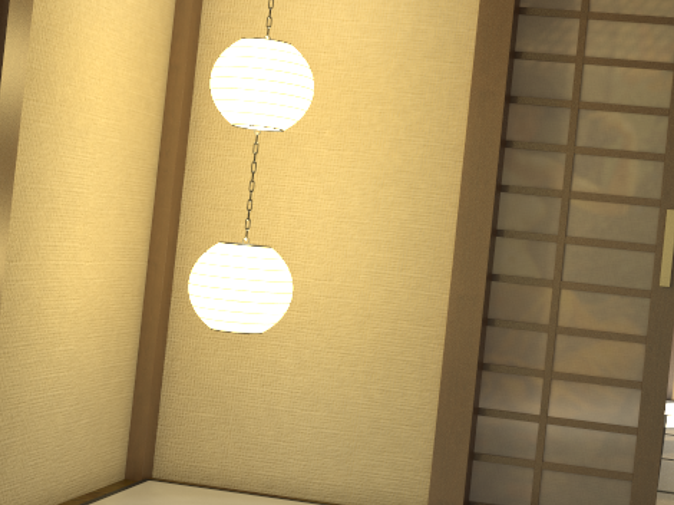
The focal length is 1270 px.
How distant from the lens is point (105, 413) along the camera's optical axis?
5.02 metres

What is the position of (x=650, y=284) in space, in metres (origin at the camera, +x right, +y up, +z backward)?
(1.23, -0.13, -4.92)

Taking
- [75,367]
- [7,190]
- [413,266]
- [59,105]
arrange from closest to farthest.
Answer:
[7,190] → [59,105] → [75,367] → [413,266]

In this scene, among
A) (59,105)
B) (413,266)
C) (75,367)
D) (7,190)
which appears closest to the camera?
(7,190)

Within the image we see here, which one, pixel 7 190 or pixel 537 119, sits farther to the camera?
pixel 537 119

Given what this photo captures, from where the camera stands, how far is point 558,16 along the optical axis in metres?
5.02

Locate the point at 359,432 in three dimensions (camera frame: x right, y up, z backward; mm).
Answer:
(92, -715, -5097)

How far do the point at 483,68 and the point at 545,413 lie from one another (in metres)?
1.39

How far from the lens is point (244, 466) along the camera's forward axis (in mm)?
5225

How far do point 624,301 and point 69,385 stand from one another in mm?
2118

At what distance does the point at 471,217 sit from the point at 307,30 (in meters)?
1.02

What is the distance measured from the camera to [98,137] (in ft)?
15.5

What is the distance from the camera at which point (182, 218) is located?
5.31 m

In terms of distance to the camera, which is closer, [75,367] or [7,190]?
[7,190]

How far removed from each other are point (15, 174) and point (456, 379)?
1827 mm

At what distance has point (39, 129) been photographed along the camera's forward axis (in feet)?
14.1

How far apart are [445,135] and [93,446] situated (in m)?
1.80

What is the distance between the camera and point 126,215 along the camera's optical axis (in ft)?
16.4

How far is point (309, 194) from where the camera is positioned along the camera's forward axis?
5162 millimetres

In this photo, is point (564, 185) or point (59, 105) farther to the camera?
point (564, 185)

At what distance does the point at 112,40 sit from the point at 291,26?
79 cm

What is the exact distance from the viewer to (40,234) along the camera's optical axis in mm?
4390

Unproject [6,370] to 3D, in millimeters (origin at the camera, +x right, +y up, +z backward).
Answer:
(-1066, -383, -4279)
